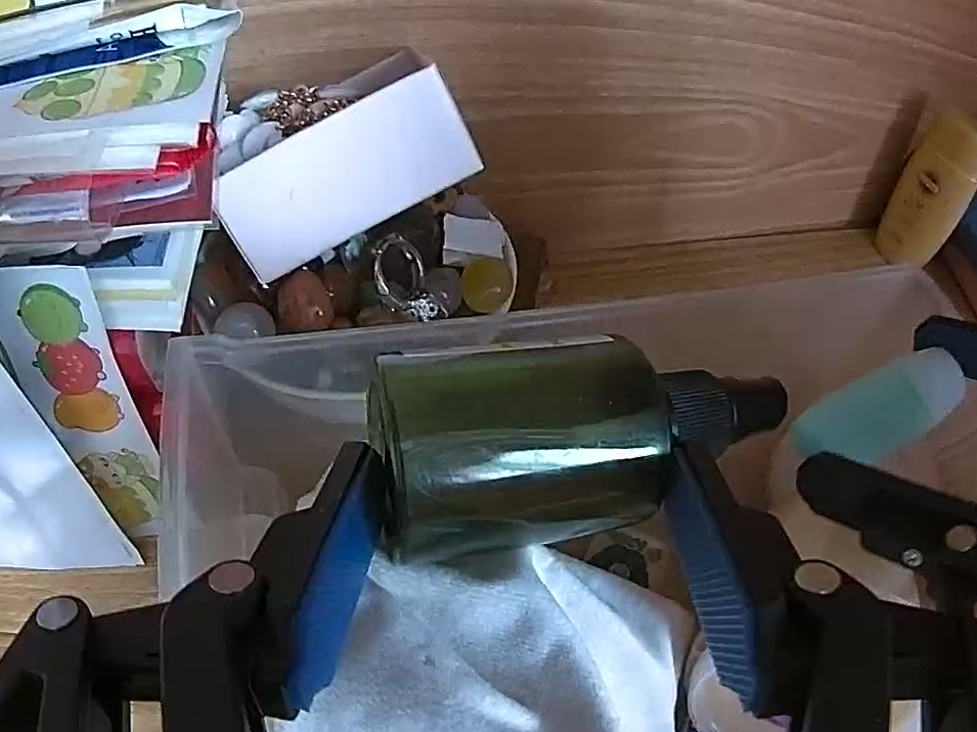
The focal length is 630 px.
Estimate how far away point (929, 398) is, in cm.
15.4
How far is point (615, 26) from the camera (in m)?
0.231
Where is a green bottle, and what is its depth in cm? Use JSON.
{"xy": [501, 446], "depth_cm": 10.2}
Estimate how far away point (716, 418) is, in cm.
12.4
